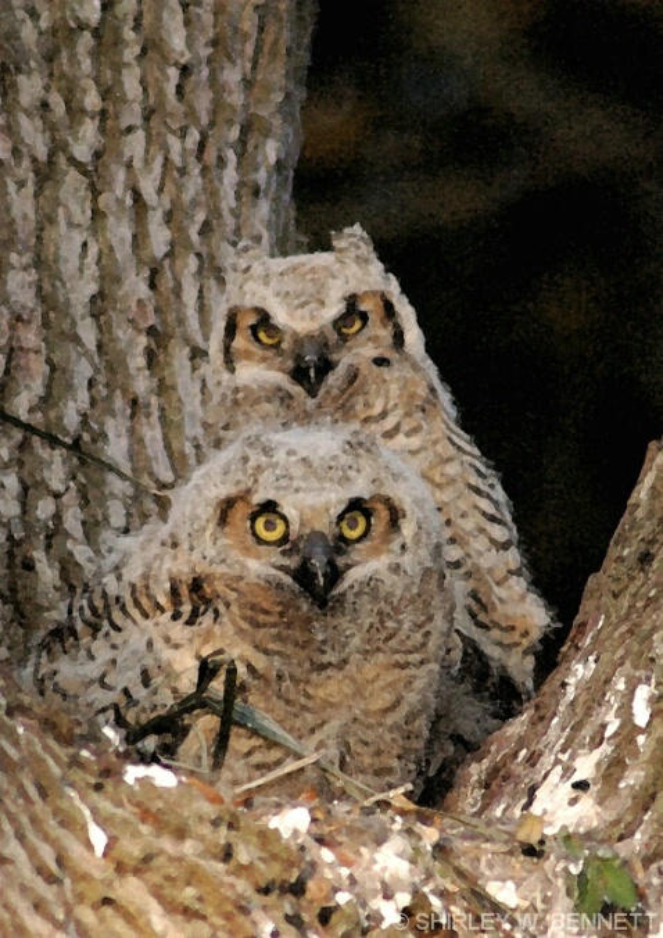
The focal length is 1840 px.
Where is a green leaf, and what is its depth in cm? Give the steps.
Location: (604, 885)
Opposite edges: (577, 883), (635, 891)
Size in pixels = √((635 - 577)² + (891 - 883)²) = 59 px
Physical size ≈ 3.7 cm
Depth = focal length × physical size / size in pixels = 1840 × 3.7 / 59 = 115.4 cm
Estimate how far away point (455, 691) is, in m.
1.643
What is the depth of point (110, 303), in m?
1.650
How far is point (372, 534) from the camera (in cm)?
148.8
